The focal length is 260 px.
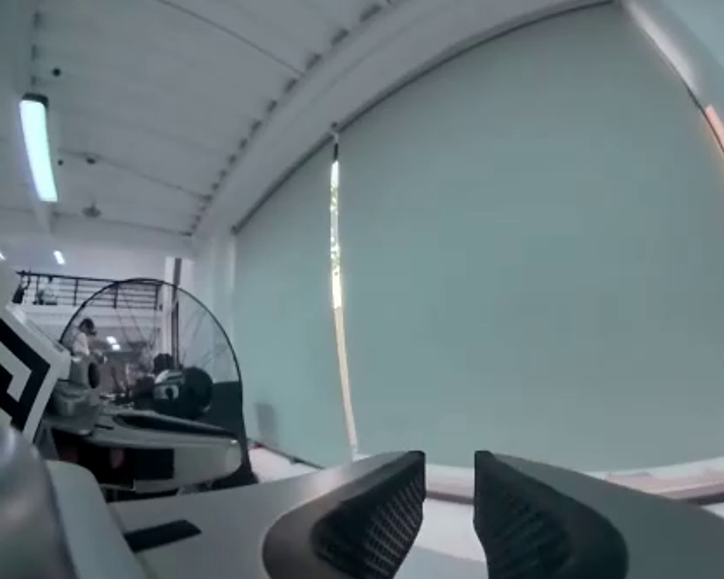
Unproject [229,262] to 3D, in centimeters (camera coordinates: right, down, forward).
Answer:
(-162.8, -33.9, 324.5)

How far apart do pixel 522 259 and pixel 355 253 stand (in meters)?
0.965

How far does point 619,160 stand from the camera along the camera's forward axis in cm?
64.3

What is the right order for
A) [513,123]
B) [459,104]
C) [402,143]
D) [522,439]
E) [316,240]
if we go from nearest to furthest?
1. [522,439]
2. [513,123]
3. [459,104]
4. [402,143]
5. [316,240]

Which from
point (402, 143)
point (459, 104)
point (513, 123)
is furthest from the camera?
point (402, 143)

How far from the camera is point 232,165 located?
2.674 meters

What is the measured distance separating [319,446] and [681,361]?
2.081 metres

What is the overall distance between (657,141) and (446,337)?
1231 mm

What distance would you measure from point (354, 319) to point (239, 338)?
190.0 centimetres

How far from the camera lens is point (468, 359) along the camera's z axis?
3.316 ft

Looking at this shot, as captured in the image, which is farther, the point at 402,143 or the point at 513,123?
the point at 402,143

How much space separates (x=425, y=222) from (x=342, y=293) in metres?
0.681

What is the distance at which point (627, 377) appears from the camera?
0.555 meters

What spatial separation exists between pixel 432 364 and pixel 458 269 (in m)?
0.457

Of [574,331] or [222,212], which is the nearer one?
[574,331]

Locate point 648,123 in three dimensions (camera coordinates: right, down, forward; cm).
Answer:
(104.5, -72.1, 54.7)

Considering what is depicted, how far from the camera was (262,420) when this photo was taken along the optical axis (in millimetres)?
2427

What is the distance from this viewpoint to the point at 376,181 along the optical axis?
1.559m

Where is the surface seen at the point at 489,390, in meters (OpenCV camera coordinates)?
(0.504, 0.416, 0.925)

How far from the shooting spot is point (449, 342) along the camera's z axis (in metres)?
1.090

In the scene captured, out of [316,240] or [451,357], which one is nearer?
[451,357]

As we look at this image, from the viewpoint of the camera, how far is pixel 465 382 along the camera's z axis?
1.008 metres

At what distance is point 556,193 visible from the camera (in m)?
0.820
